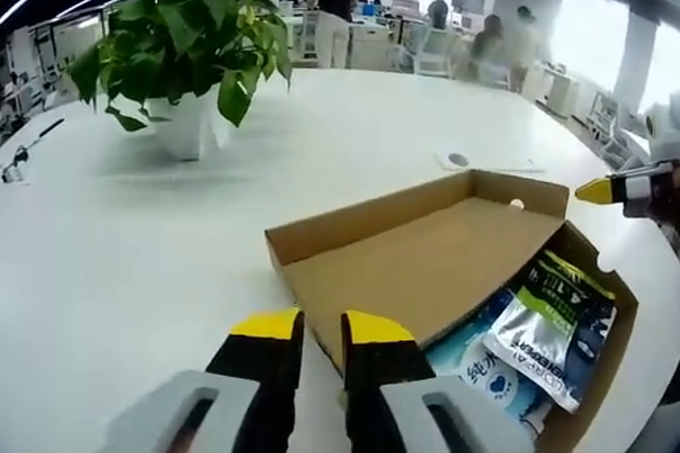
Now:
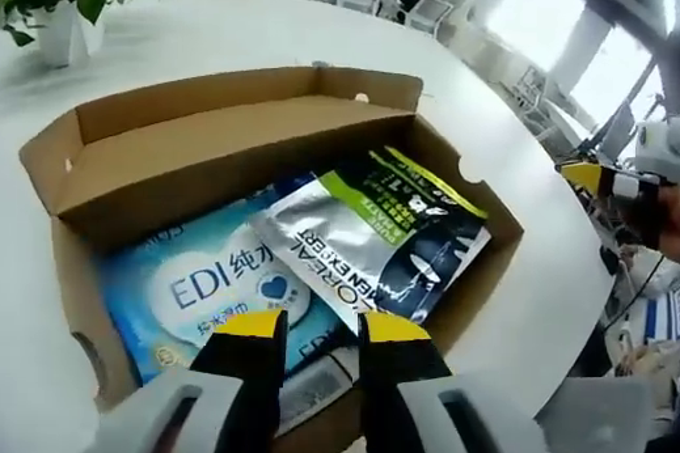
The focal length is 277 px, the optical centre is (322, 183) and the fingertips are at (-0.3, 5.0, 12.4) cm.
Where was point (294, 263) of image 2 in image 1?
[517, 365]
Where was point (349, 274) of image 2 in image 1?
[548, 365]
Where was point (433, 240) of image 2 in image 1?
[587, 326]
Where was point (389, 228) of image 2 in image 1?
[564, 324]
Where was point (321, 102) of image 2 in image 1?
[487, 213]
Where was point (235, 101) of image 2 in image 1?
[412, 216]
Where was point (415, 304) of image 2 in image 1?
[584, 376]
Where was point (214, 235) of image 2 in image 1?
[452, 355]
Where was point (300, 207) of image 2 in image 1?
[511, 323]
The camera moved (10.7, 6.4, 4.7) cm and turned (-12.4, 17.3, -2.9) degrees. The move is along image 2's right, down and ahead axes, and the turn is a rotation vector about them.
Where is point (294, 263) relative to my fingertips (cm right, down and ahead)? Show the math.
Same point in image 1: (517, 365)
Lens distortion: too large to triangulate
Estimated depth ≈ 14.9 cm
Right of the camera ≈ -1.6 cm
Down from the camera ≈ 4.5 cm
Offset = (right, down, depth) - fingertips = (-1.6, 4.5, 14.9) - (-0.3, 5.0, 12.4) = (-1.3, -0.5, 2.5) cm
Between the fingers? no
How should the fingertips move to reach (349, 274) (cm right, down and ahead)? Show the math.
Same point in image 1: (548, 365)
Lens distortion: too large to triangulate
Estimated depth ≈ 15.1 cm
Right of the camera ≈ 1.5 cm
Down from the camera ≈ 5.2 cm
Offset = (right, down, depth) - fingertips = (1.5, 5.2, 15.1) - (-0.3, 5.0, 12.4) = (1.8, 0.2, 2.7) cm
Between the fingers? no
